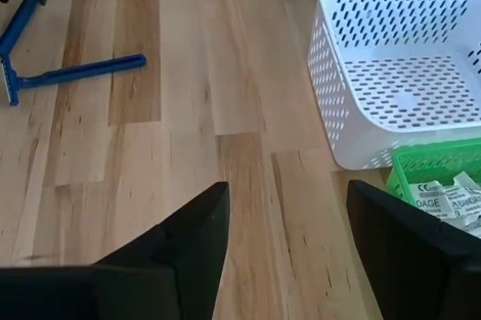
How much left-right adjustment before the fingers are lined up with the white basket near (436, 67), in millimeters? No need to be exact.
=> 169 millimetres to the right
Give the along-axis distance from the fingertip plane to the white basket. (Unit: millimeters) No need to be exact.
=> 248 millimetres
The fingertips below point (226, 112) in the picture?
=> yes
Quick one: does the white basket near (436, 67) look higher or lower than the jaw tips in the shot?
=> higher
